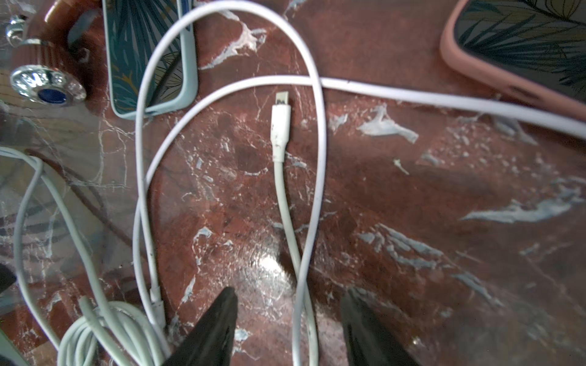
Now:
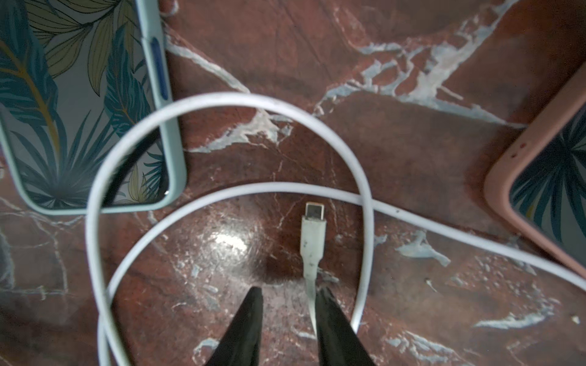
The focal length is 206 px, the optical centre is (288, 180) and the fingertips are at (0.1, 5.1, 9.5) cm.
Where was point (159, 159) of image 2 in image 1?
[180, 69]
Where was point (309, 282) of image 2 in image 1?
[276, 164]
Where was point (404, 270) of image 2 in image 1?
[368, 150]
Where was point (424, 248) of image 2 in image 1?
[387, 124]
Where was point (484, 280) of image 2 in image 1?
[464, 156]
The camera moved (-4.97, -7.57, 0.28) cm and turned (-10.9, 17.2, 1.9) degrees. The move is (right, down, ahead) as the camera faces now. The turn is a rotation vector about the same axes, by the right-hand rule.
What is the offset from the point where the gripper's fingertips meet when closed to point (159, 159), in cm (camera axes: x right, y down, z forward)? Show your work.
Match in image 1: (180, 69)
Lens distortion: small
Corrected for the turn = (180, 69) rotated by (10.9, -17.2, -1.9) degrees = (46, -25)
Disparity in y = -25 − 159 = -184 px
Pixels from centre = -25 − 180 = -205 px
Depth = (focal length × move down − pixels from centre × move ahead) ÷ disparity = (206 × (-7.57) − (-205) × 0.28) ÷ (-184) = (-1559.42 − (-57.4)) ÷ (-184) = -1502.02 ÷ (-184) = 8.2 cm
Right of the camera = (x − centre x) × depth ÷ focal length = (159 − 288) × 8.2 ÷ 206 = -5.1 cm
Down from the camera = (y − centre y) × depth ÷ focal length = (159 − 180) × 8.2 ÷ 206 = -0.8 cm
Offset = (right, down, depth) − fingertips = (-5.1, -0.8, 8.2) − (0.1, 5.1, 9.5) = (-5.2, -5.9, -1.3) cm
Would the fingertips close on that exact spot? no
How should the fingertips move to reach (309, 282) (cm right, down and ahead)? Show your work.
Match in image 1: (276, 164)
Lens distortion: small
Corrected for the turn = (276, 164) rotated by (10.9, -17.2, -1.9) degrees = (208, 122)
Disparity in y = 122 − 282 = -160 px
Pixels from centre = 122 − 180 = -58 px
Depth = (focal length × move down − pixels from centre × move ahead) ÷ disparity = (206 × (-7.57) − (-58) × 0.28) ÷ (-160) = (-1559.42 − (-16.24)) ÷ (-160) = -1543.18 ÷ (-160) = 9.6 cm
Right of the camera ≈ 1.0 cm
Down from the camera ≈ 4.5 cm
Offset = (right, down, depth) − fingertips = (1.0, 4.5, 9.6) − (0.1, 5.1, 9.5) = (0.9, -0.6, 0.1) cm
Would the fingertips close on that exact spot? yes
